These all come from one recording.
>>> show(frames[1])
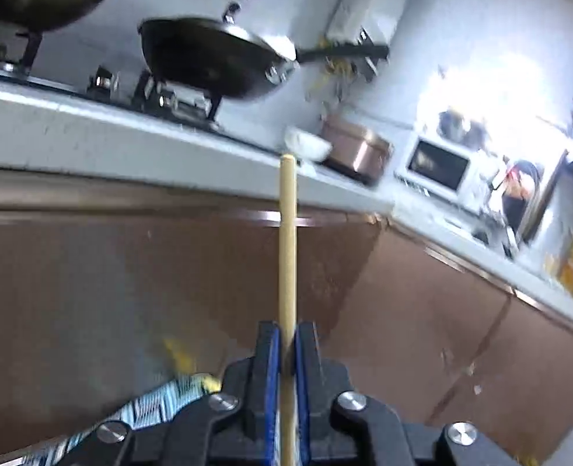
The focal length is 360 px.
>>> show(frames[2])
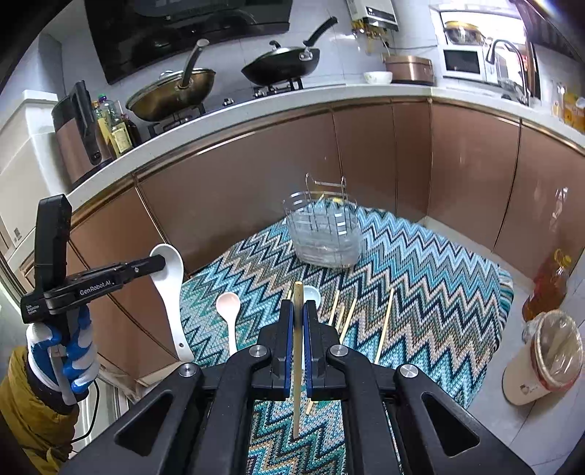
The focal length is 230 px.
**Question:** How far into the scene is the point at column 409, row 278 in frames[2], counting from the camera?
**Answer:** 39.5 cm

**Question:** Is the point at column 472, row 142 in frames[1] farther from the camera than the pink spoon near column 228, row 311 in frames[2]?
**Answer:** yes

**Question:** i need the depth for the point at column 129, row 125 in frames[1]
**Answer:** 24.4 cm

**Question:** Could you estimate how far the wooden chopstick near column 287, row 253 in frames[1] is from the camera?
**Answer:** 12.4 cm

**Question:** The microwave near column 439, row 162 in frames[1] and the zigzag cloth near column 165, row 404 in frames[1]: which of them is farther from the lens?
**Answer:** the microwave

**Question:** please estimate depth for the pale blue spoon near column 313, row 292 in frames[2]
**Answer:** 39.5 cm

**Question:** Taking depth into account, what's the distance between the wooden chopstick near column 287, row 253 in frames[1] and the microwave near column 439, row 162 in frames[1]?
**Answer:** 154.0 cm

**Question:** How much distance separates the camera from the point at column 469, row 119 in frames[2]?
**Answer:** 62.2 cm

